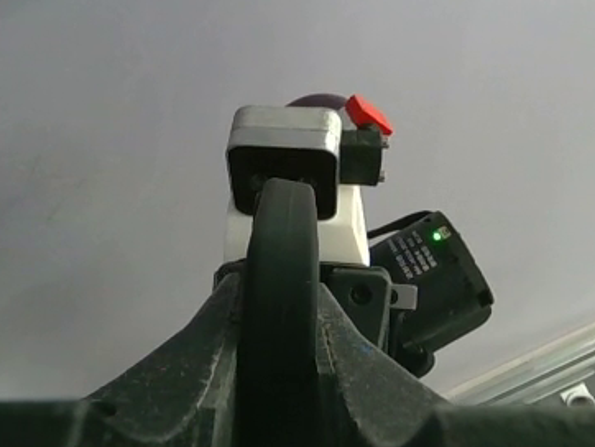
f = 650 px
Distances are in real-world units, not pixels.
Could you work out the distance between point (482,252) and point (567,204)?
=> roughly 11.3 cm
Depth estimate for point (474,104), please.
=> roughly 66.9 cm
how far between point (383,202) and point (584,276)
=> roughly 30.2 cm
